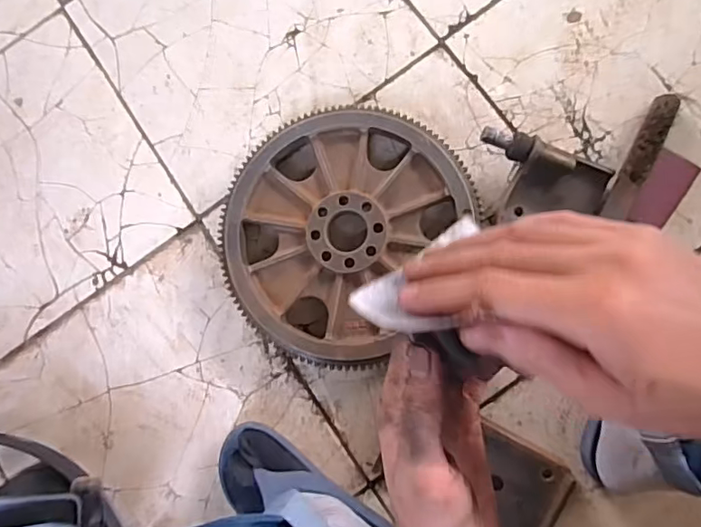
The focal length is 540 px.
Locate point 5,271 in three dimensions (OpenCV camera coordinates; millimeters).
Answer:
(-488, 10, 754)

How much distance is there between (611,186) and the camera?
65.3 cm

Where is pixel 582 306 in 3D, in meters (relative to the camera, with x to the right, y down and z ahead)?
(0.083, 0.015, 0.192)

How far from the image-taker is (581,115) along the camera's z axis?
677mm

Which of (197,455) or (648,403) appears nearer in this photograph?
(648,403)

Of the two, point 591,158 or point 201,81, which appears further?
point 201,81

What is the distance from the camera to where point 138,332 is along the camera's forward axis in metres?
0.723

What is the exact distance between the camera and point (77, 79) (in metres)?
0.773

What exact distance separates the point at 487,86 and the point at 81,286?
0.615 meters

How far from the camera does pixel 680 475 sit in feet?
1.542

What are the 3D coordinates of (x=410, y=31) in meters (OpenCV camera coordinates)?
(0.081, -0.315, 0.713)

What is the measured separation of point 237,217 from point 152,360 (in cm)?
22.9

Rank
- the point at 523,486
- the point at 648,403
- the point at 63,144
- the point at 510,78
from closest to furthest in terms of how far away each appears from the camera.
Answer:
the point at 648,403, the point at 523,486, the point at 510,78, the point at 63,144

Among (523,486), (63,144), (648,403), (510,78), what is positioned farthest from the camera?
(63,144)

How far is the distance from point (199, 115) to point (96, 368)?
0.373 meters

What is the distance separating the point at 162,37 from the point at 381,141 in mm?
363

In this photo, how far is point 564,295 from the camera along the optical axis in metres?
0.196

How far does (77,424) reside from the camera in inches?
28.25

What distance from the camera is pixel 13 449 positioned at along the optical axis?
29.14 inches

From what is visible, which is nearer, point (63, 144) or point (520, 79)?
point (520, 79)

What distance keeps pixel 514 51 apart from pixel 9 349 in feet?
2.613

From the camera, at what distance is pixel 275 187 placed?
2.260 feet

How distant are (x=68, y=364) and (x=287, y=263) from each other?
34.2 centimetres
